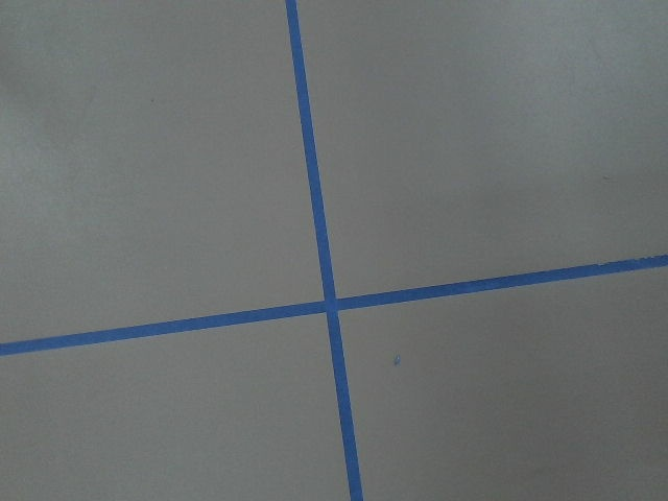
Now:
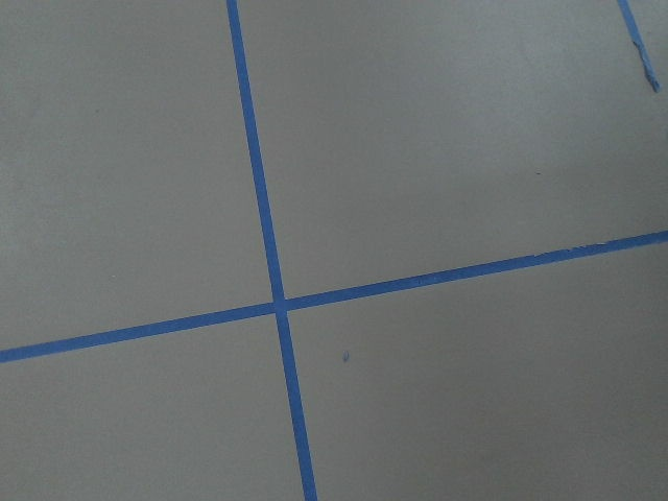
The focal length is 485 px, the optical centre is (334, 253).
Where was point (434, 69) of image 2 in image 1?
[499, 64]
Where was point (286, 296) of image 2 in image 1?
[337, 296]
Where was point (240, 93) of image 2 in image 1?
[297, 85]
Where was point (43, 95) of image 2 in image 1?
[100, 82]
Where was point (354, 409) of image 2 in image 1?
[403, 414]
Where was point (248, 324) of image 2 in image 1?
[299, 322]
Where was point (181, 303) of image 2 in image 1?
[232, 297]
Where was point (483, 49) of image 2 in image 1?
[552, 43]
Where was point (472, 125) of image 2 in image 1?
[537, 124]
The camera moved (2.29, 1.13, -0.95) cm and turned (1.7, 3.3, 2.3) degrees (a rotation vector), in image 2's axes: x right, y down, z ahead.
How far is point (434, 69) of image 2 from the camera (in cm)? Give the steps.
Match in image 1: (499, 64)
Lens distortion: small
Without the rotation = (499, 64) rotated by (-1.7, -3.3, -2.3) degrees = (460, 78)
Disparity in x = 460 − 434 = 26 px
Pixels from centre = 460 − 334 = 126 px
Depth = (focal length × move right − pixels from centre × move ahead) / disparity = (485 × 2.29 − 126 × (-0.95)) / 26 = (1110.65 − (-119.7)) / 26 = 1230.35 / 26 = 47.3 cm
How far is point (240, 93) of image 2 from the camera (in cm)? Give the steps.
Match in image 1: (297, 85)
Lens distortion: small
Without the rotation = (297, 85) rotated by (-1.7, -3.3, -2.3) degrees = (263, 102)
Disparity in x = 263 − 240 = 23 px
Pixels from centre = 263 − 334 = -71 px
Depth = (focal length × move right − pixels from centre × move ahead) / disparity = (485 × 2.29 − (-71) × (-0.95)) / 23 = (1110.65 − 67.45) / 23 = 1043.2 / 23 = 45.4 cm
